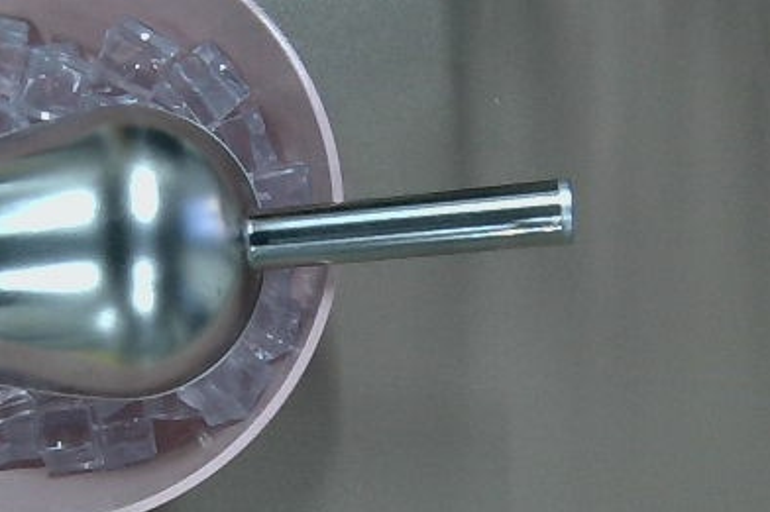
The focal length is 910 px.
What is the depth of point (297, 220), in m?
0.27
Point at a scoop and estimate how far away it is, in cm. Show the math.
Pixel: (81, 256)
Edge pixels: (151, 110), (221, 355)
Size in the image = √((221 - 151)² + (355 - 110)²) = 255 px
True size ≈ 7.8 cm
Depth = focal length · true size / size in the image = 910 · 7.8 / 255 = 27.8 cm
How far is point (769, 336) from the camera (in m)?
0.38
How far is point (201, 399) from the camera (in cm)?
31.5
